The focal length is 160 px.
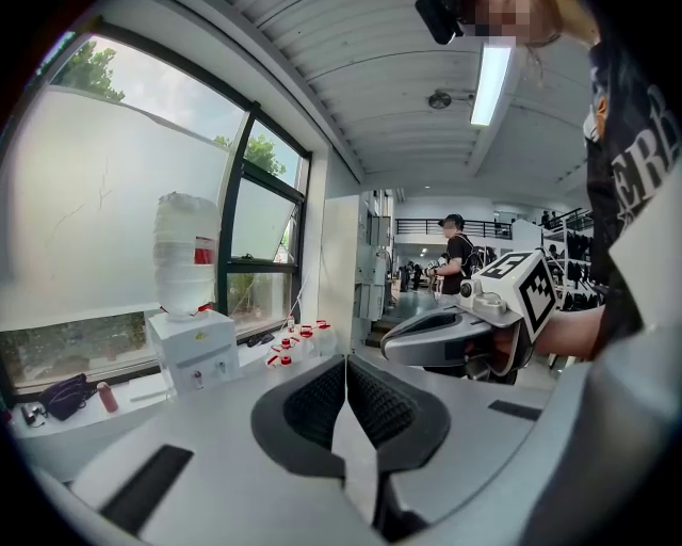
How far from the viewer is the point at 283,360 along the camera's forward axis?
899 mm

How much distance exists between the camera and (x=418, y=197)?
251.42 inches

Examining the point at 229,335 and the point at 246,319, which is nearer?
the point at 229,335

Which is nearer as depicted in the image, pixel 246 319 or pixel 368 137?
pixel 246 319

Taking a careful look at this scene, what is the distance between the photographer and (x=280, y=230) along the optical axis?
1.665 meters

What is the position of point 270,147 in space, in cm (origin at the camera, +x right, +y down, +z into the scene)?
(-78.6, -135.5, 136.1)

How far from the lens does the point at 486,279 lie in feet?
0.493

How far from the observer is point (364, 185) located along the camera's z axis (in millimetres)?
2791

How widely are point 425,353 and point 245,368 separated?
4.167ft

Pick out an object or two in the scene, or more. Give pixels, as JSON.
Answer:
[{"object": "dispenser", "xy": [195, 346]}]

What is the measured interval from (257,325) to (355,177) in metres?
2.759

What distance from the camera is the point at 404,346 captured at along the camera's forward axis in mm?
138

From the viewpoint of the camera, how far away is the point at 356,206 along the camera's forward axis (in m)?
1.601

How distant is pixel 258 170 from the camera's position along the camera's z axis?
1217 millimetres

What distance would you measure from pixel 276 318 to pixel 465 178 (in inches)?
139.13

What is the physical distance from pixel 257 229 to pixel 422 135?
7.850ft

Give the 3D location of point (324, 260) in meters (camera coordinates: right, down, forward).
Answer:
(-0.217, -0.156, 1.768)
